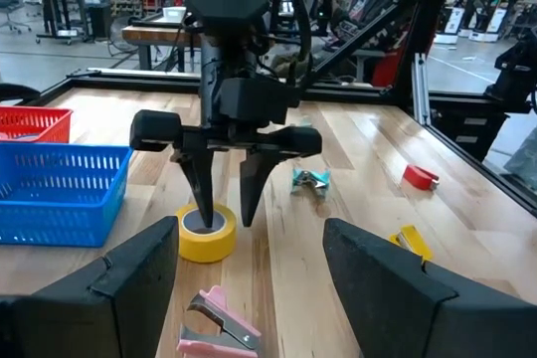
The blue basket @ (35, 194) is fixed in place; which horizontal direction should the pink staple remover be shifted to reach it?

left

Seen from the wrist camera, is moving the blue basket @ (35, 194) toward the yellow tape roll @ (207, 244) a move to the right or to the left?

right

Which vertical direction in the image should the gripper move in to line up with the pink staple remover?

down

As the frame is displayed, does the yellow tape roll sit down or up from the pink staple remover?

up

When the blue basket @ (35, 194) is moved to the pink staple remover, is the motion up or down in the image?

down

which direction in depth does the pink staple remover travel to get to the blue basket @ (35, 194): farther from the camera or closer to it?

farther

